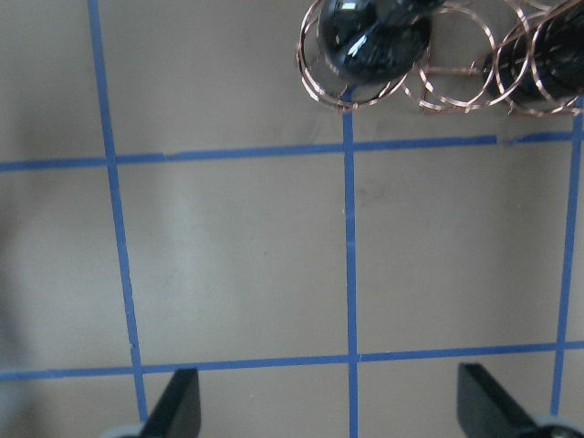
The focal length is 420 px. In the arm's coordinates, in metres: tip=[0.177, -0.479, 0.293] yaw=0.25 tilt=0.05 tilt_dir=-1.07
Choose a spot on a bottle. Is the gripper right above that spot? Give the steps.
Bottle: pixel (371, 40)
Where the gripper would land: (302, 235)
Offset right in the image ≈ 0.037 m
Offset up in the image ≈ 0.149 m
Image right, in the arm's axes = (cos(yaw), sin(yaw)) = (cos(0.25), sin(0.25)) = (0.969, 0.247)
Image up, in the arm's axes = (-sin(yaw), cos(yaw)) = (-0.247, 0.969)
Move = offset right * image right + offset up * image up = 0.037 * (0.969, 0.247) + 0.149 * (-0.247, 0.969) = (-0.001, 0.154) m
Target = tip + move = (0.177, -0.479) + (-0.001, 0.154) = (0.176, -0.325) m
Distance to move = sqrt((-0.001)^2 + 0.154^2) = 0.154 m
Lined up (within 0.02 m)? 0.154 >= 0.02, so no
